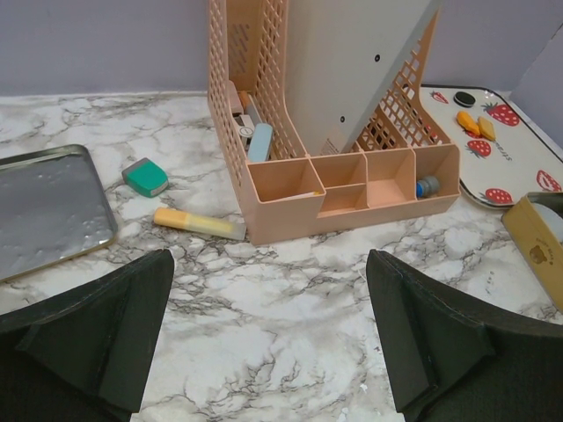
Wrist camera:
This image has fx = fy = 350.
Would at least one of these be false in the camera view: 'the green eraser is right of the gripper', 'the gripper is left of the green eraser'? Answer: Yes
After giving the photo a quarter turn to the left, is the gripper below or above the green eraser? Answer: Above
